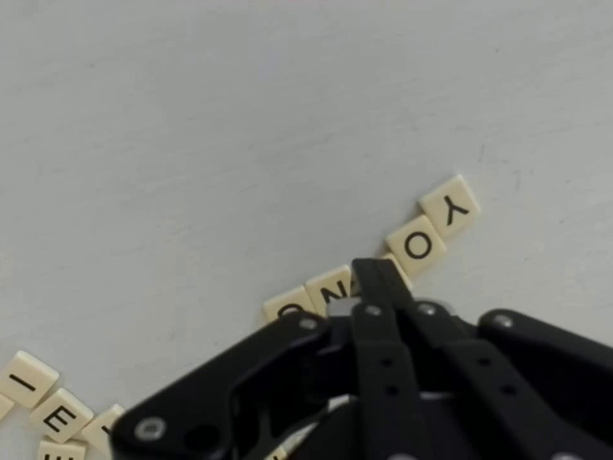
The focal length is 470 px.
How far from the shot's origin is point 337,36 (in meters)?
0.162

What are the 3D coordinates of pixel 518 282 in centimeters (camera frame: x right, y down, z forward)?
(8.8, 2.2, 19.9)

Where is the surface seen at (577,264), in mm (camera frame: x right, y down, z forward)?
(113, 14, 200)

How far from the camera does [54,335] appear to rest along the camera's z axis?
0.181 metres

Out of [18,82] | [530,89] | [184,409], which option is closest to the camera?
[184,409]

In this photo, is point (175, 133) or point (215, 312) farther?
point (215, 312)

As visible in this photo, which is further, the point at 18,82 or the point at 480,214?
the point at 480,214

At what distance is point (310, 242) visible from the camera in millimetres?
183

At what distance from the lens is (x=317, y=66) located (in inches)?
6.47

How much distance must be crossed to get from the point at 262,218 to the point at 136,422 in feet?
0.332

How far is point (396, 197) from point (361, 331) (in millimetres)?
77

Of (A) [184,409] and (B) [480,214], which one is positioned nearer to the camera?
(A) [184,409]

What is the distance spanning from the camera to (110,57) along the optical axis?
0.155 m

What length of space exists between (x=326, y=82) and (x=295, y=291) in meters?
0.080

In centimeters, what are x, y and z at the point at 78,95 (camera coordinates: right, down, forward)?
(-7.8, -4.6, 15.7)

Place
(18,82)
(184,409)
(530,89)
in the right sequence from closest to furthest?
(184,409), (18,82), (530,89)

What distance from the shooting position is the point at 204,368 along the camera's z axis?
0.102 m

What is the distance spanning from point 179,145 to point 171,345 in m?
0.081

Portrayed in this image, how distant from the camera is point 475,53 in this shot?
0.170 m

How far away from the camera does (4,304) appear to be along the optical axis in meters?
0.175

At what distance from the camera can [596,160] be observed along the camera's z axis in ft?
0.614

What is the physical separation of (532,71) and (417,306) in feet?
0.340
